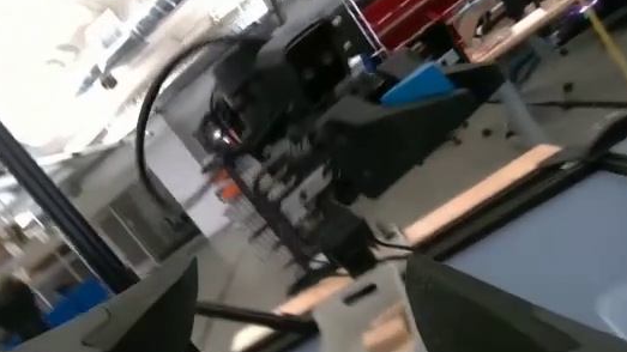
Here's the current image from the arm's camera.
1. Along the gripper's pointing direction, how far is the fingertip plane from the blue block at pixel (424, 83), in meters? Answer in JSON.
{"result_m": 0.116}
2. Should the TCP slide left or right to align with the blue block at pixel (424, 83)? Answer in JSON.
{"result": "right"}
